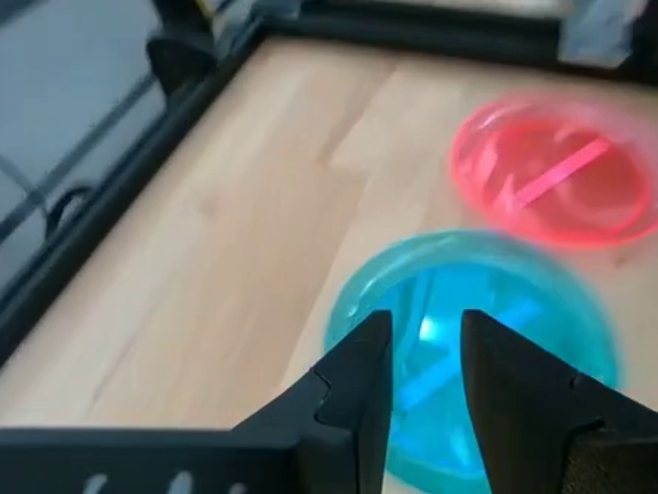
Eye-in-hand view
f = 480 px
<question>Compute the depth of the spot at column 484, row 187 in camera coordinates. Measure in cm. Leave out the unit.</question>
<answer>33.9</answer>
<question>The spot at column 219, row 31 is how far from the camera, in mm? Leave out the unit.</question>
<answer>502</answer>
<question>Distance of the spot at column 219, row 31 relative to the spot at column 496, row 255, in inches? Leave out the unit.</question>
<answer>14.6</answer>
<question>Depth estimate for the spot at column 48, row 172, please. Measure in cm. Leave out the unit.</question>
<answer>200.3</answer>
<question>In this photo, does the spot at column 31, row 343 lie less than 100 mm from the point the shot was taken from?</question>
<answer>Nope</answer>
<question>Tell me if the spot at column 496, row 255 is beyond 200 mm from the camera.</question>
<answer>Yep</answer>
